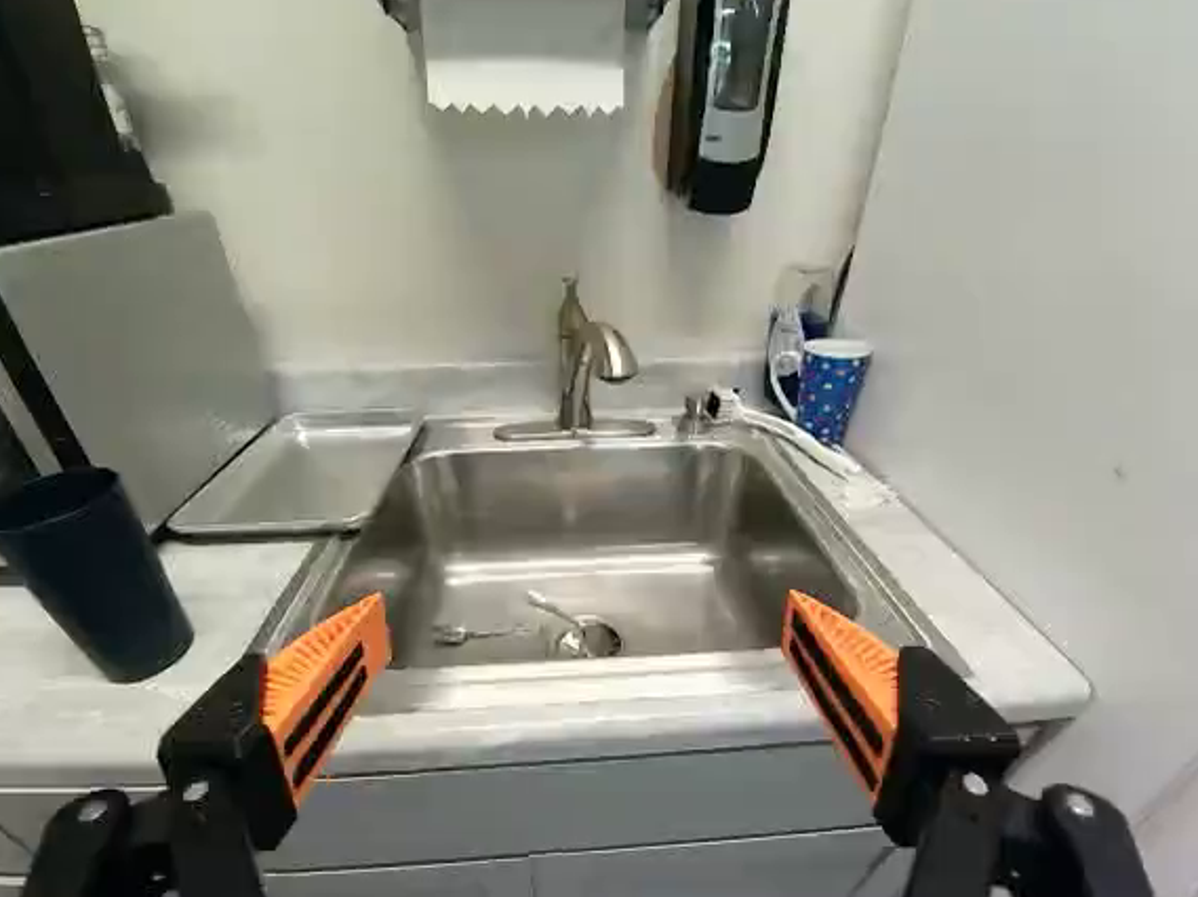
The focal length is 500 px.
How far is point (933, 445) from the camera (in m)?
0.60
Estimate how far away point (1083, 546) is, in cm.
42.2
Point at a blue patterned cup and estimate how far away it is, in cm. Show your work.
Position in the image: (836, 365)
Edge pixels: (800, 386), (858, 393)
Apparent size = √((858 − 800)² + (393 − 386)²) = 58 px
True size ≈ 8.1 cm
Distance = focal length × true size / apparent size = 500 × 8.1 / 58 = 69.8 cm
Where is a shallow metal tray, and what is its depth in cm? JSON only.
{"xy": [312, 476], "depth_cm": 70.4}
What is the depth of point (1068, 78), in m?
0.41
